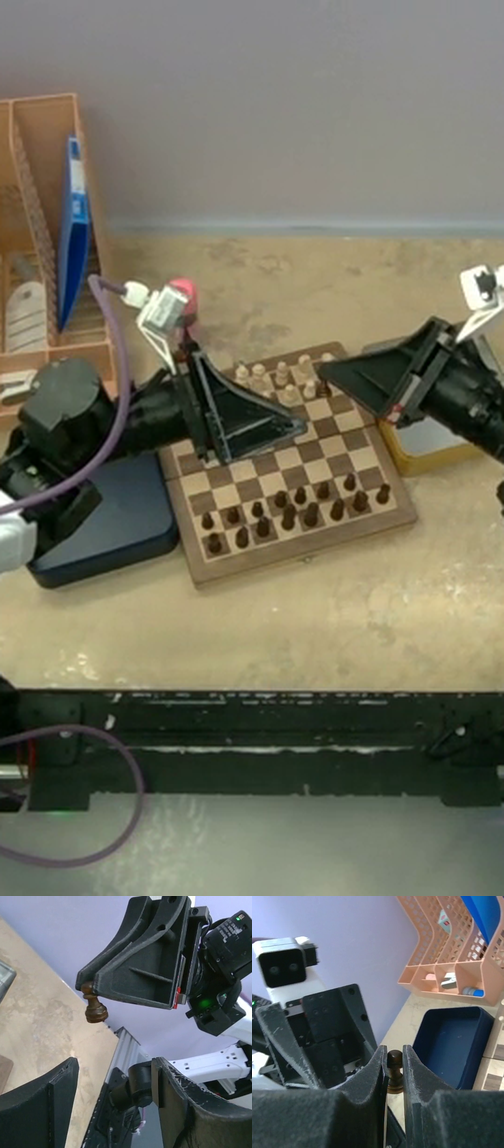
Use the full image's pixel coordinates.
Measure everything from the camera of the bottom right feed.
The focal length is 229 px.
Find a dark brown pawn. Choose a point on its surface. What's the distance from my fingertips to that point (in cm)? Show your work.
Where the fingertips would meet: pixel (395, 1049), depth ≈ 15.0 cm
Dark brown pawn: pixel (395, 1071), depth ≈ 12.7 cm
Forward = object depth − fingertip depth = 12.7 − 15.0 = -2.3 cm
Right of the fingertips ≈ 0.0 cm
Down from the fingertips ≈ 1.0 cm
Distance = √(forward² + right² + down²) = √((-2.3)² + 0.0² + 1.0²) = 2.5 cm
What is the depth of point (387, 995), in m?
0.822
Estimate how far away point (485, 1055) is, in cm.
44.0
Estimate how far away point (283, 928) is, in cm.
63.7
